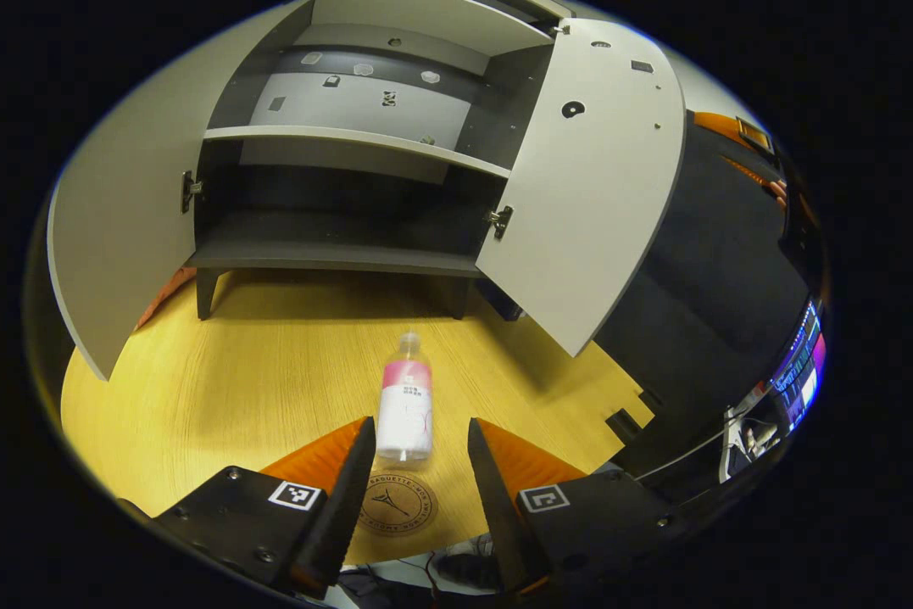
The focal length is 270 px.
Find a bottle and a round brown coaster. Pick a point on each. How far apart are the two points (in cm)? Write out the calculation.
Bottle: at (403, 442), depth ≈ 21.2 cm
Round brown coaster: at (398, 510), depth ≈ 19.5 cm
Gap in the image plane ≈ 9.1 cm
Depth gap = 21.2 - 19.5 = 1.7 cm
Distance = √(gap in the image plane² + depth gap²) = √(9.1² + 1.7²) = 9.3 cm
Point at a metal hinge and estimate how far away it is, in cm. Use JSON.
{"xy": [497, 217], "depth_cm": 40.2}
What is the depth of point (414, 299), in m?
0.562
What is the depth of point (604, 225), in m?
0.246
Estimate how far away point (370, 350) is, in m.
0.396
